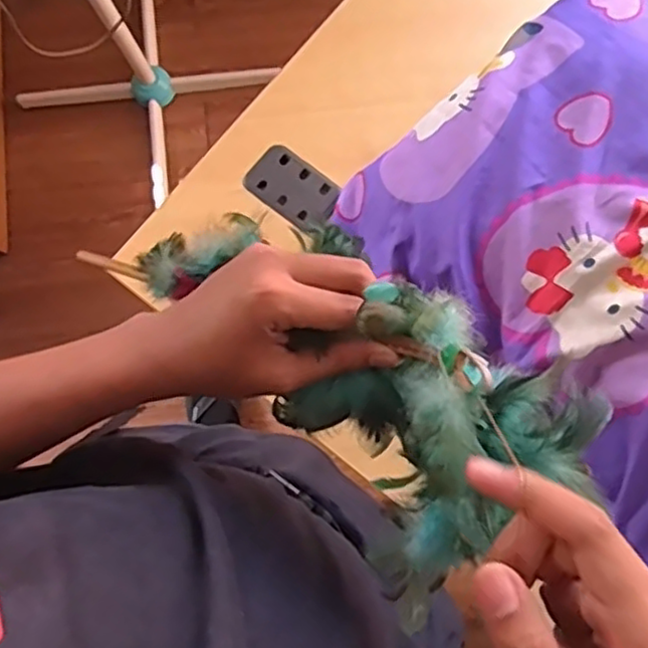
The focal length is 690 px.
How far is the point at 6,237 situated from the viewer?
1.57m

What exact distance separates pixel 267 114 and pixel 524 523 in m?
0.65

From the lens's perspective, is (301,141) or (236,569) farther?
(301,141)

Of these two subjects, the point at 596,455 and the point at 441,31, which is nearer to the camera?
the point at 596,455

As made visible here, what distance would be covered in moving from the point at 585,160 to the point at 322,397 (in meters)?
0.41

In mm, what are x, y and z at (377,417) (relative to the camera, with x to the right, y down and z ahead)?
(30, 51, 392)

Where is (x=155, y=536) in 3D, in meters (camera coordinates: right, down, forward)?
(-0.078, 0.098, 0.336)

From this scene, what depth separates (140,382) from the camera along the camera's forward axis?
394 mm

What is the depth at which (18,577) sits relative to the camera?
260 millimetres

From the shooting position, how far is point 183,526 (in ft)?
1.16

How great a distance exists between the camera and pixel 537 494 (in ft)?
0.87

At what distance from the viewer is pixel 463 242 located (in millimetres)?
682

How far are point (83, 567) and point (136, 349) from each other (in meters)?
0.14

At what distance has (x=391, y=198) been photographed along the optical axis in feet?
2.37

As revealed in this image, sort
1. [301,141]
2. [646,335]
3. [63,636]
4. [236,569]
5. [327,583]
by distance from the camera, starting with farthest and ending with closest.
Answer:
[301,141] > [646,335] > [327,583] > [236,569] > [63,636]

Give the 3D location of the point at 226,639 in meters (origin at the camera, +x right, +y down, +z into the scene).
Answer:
(-0.037, 0.120, 0.280)

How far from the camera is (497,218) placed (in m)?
0.67

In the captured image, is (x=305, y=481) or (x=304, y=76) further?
(x=304, y=76)

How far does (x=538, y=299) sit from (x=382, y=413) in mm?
330

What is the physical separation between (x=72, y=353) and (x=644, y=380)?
496 millimetres

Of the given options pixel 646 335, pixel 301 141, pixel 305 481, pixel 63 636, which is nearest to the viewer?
pixel 63 636

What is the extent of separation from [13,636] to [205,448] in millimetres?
302

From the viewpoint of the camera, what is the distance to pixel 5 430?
41.0 cm
